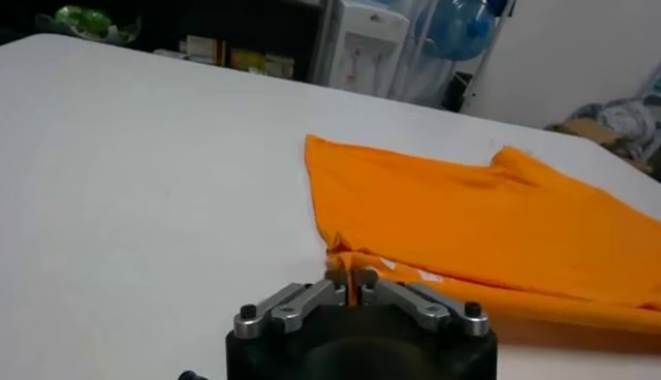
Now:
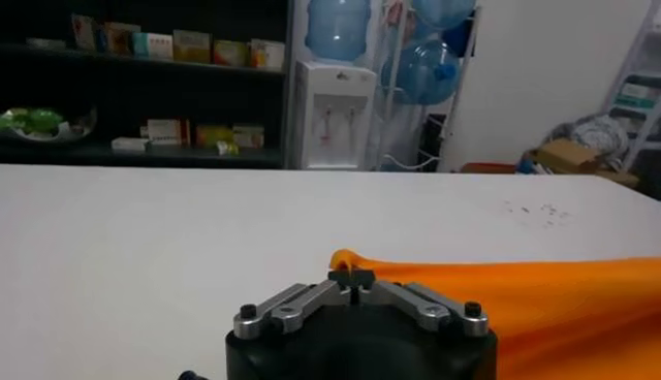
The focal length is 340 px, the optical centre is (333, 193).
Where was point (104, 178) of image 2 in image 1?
[162, 64]
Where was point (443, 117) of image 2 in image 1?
[469, 76]
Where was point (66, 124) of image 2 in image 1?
[115, 28]
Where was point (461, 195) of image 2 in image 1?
[452, 128]
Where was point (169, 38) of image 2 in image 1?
out of view
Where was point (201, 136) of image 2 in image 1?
[235, 59]
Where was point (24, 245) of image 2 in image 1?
[111, 95]
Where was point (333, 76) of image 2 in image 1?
[367, 17]
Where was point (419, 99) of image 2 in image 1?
[449, 54]
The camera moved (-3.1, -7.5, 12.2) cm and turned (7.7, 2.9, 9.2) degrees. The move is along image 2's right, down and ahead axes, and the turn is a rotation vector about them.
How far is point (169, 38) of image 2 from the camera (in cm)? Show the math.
Same point in image 1: out of view, so can't triangulate
Estimated depth ≈ 140.9 cm
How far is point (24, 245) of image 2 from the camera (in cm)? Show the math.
Same point in image 1: (111, 95)
Lens distortion: small
With the camera's turn undone = (111, 95) rotated by (-7.7, -2.9, -9.2) degrees = (82, 178)
Shift in y = 178 − 245 = -67 px
Pixels from centre = 178 − 193 = -15 px
Depth = (focal length × move down − pixels from centre × move ahead) ÷ shift = (340 × (-7.5) − (-15) × 12.2) ÷ (-67) = (-2550 − (-183)) ÷ (-67) = -2367 ÷ (-67) = 35.3 cm
